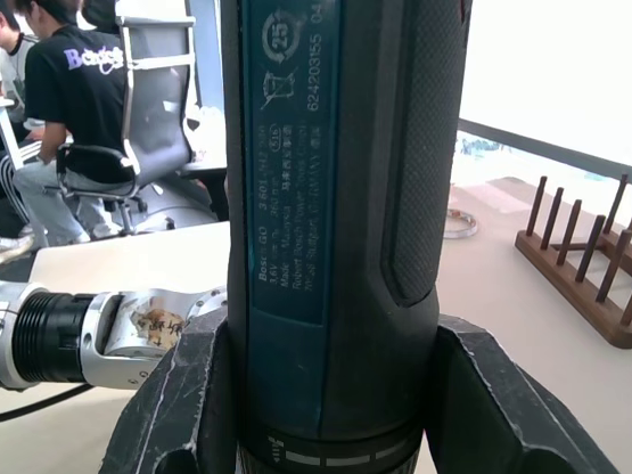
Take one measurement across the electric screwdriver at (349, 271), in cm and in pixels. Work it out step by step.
True size ≈ 3.3 cm
Edges: (229, 271), (436, 271)
Size in pixels = 436 - 229 = 207 px
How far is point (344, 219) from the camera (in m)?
0.06
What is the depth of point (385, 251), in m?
0.06
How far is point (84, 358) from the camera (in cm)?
26.7
